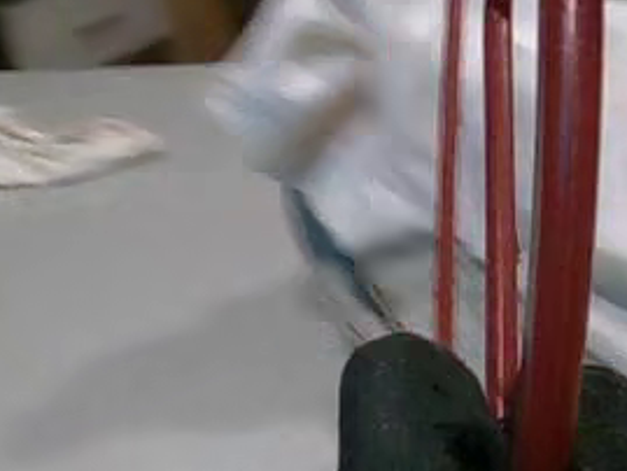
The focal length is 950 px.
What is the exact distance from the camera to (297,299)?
0.424 m

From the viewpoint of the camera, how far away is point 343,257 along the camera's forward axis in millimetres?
342

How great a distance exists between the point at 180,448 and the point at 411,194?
0.122 meters

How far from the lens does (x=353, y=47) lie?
31.3 centimetres

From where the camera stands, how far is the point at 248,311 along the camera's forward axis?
42.1 cm

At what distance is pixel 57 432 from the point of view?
0.365 metres

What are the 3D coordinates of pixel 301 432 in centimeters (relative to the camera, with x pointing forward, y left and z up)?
(33.6, 0.3, -7.0)

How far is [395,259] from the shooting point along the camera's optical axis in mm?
329

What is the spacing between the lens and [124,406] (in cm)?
37.3

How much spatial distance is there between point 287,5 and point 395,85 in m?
0.042

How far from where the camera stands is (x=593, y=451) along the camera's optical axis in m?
0.069

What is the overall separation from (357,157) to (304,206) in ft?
0.099

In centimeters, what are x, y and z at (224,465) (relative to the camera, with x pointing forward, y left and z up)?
(32.7, 3.0, -7.9)

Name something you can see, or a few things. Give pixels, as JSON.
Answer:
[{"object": "red wires", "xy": [534, 113]}]

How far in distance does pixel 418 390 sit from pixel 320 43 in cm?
24.7
